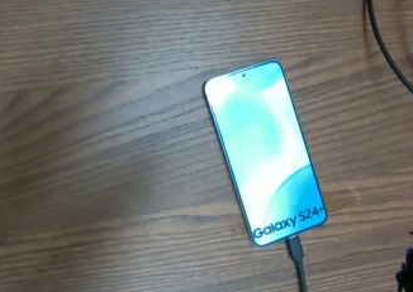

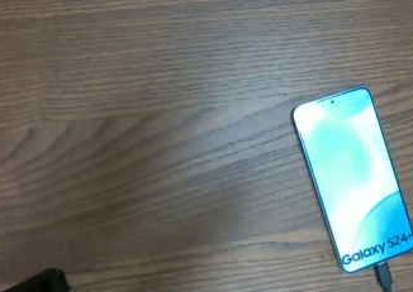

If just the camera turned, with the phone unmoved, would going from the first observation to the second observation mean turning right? No
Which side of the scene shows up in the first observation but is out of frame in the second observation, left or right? Right
